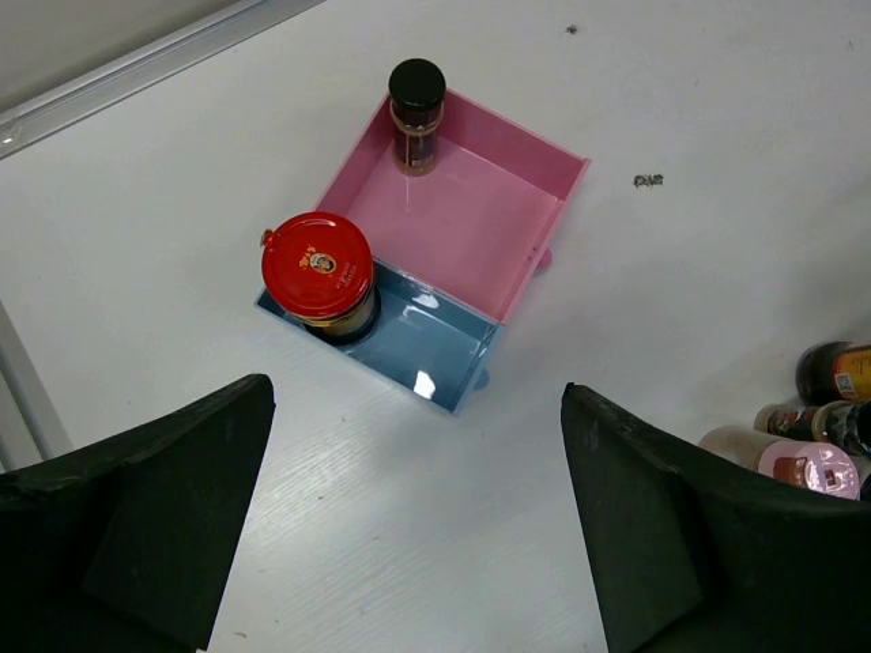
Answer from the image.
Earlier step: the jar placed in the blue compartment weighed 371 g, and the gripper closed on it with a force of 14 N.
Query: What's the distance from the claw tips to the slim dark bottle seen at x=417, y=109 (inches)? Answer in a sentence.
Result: It measures 11.2 inches.
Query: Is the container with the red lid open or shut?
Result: It is shut
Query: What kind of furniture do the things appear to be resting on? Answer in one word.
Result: Table
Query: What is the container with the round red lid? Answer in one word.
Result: Jar
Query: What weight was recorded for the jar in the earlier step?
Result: 371 g
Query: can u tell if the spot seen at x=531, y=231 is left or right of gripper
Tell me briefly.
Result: Right, I think.
